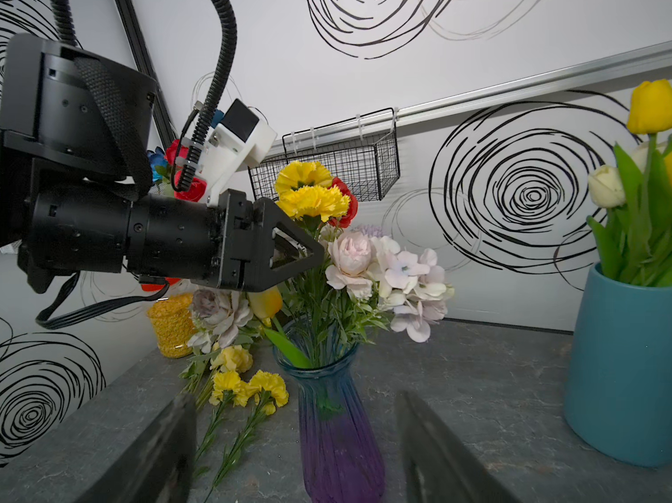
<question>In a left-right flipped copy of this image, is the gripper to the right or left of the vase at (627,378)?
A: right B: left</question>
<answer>A</answer>
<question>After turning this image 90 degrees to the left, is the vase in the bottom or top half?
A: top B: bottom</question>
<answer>A</answer>
